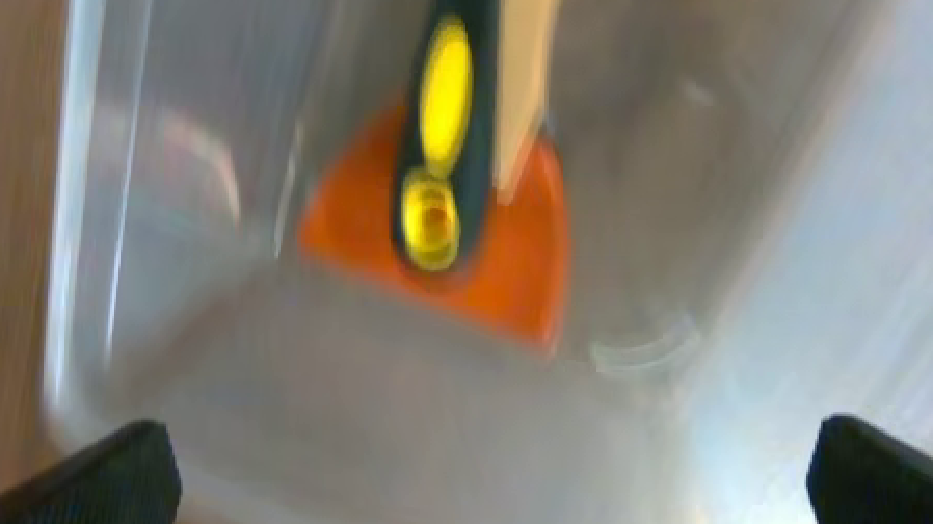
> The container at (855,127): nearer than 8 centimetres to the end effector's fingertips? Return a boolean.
false
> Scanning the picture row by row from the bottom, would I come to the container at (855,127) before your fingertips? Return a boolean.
false
